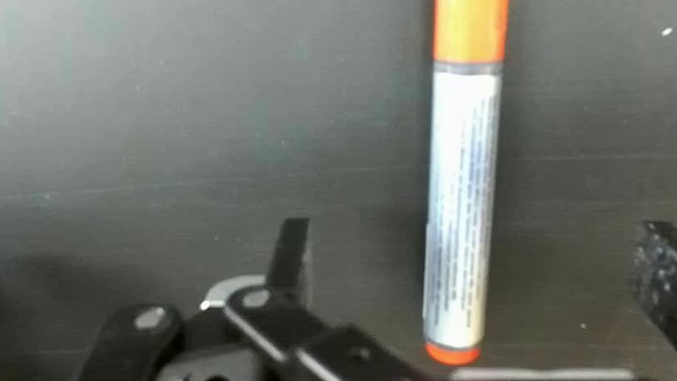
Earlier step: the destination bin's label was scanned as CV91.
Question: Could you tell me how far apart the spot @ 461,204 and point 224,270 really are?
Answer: 8 centimetres

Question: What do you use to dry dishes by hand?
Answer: A dish towel

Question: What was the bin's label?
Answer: It was CV91.

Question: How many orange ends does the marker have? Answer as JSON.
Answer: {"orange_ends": 2}

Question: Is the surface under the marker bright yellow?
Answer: No, the surface is dark.

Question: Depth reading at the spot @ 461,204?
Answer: 17 centimetres

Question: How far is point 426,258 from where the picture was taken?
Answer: 18 centimetres

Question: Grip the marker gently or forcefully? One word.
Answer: Gently

